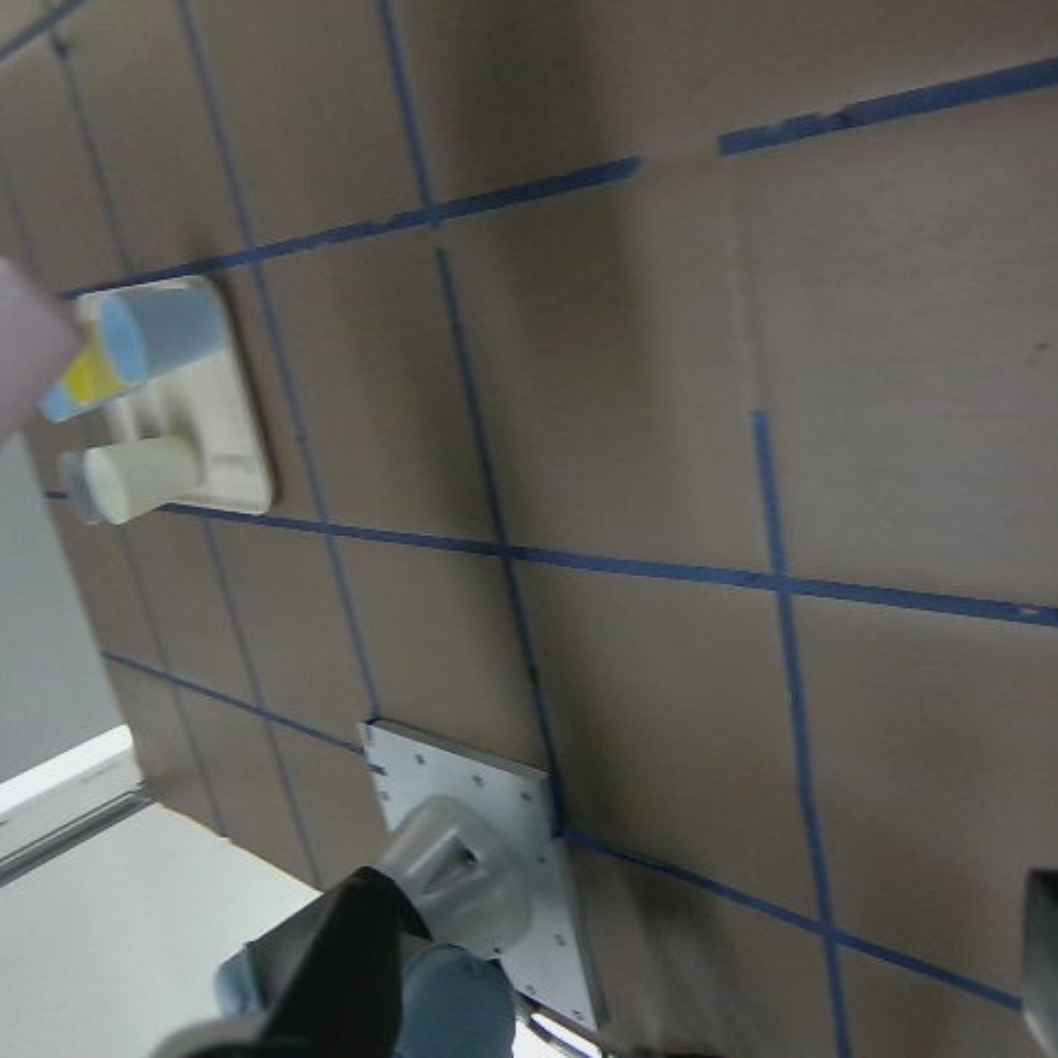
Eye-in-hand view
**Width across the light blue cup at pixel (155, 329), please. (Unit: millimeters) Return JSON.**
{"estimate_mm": 67}

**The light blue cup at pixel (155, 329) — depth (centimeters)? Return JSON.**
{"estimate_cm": 83.9}

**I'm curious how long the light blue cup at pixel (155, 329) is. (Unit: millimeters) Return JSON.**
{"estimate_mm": 99}

